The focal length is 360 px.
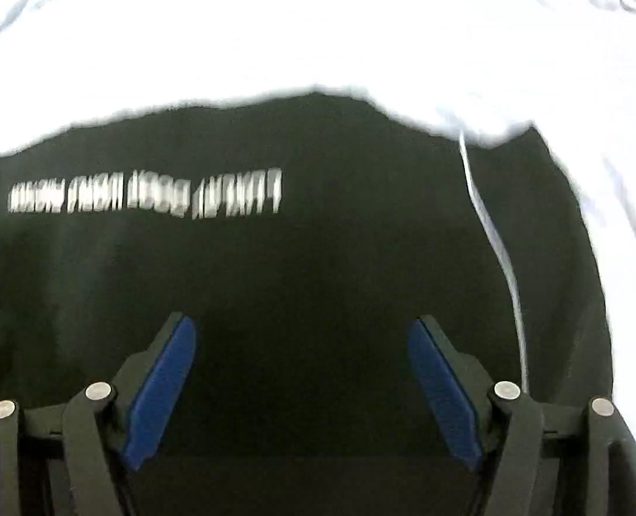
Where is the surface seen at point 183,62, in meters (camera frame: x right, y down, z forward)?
(-0.136, -0.197, 0.310)

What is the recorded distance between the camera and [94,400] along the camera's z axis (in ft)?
0.223

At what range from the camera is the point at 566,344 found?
0.179 meters

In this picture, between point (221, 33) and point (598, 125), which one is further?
point (221, 33)

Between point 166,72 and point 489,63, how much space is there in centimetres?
32.1

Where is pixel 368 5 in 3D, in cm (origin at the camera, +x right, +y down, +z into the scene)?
(5.8, -27.3, 32.2)

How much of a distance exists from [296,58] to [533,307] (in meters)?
0.286

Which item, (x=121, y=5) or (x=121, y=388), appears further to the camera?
(x=121, y=5)

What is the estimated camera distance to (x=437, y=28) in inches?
11.98

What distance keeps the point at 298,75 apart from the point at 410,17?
0.490 feet

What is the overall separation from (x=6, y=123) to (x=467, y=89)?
0.507 metres

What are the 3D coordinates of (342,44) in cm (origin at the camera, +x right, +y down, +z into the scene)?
(2.5, -20.3, 30.3)

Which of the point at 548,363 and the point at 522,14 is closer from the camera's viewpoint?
the point at 548,363

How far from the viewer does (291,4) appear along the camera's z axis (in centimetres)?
33.3

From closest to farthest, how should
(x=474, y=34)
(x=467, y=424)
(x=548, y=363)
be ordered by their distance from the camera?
(x=467, y=424)
(x=548, y=363)
(x=474, y=34)

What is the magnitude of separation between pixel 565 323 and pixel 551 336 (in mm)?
14

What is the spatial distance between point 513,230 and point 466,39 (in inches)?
8.95

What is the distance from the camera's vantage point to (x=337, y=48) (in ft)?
0.991

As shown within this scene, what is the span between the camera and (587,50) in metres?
0.275

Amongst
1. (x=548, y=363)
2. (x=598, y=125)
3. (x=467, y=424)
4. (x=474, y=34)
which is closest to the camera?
(x=467, y=424)

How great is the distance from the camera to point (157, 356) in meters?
0.091

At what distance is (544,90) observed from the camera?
0.267 metres

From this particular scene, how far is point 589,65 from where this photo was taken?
26.9 cm
